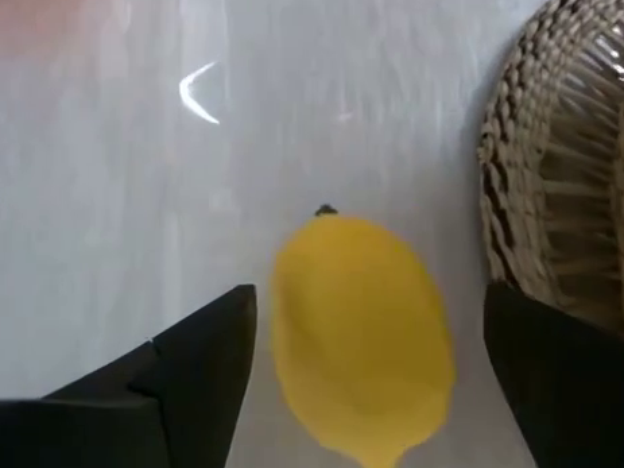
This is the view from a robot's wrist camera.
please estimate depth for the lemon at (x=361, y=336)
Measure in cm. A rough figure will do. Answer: Estimated at 11 centimeters.
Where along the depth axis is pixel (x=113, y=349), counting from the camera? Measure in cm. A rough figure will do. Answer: Looks like 14 centimeters.
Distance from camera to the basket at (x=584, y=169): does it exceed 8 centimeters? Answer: yes
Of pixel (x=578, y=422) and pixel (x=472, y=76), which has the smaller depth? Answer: Pixel (x=578, y=422) is nearer the lens.
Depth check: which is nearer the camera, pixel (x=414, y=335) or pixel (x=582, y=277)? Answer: Closer: pixel (x=414, y=335)
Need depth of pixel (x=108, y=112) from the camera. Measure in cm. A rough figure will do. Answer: Estimated at 16 centimeters.
